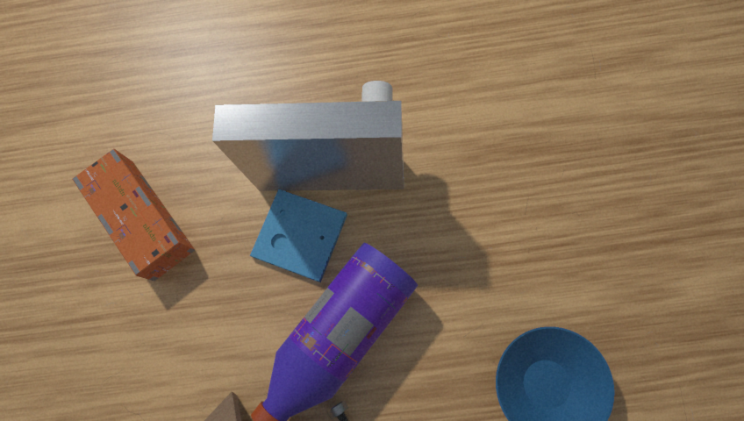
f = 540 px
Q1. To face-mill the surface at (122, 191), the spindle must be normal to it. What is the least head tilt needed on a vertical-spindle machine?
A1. about 0 deg

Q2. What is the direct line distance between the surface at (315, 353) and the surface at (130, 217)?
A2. about 22.7 centimetres

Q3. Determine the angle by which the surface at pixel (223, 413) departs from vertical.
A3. about 31 deg

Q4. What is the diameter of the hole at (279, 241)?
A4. about 1.6 centimetres

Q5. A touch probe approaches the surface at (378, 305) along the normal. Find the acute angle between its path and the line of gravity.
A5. about 34 deg

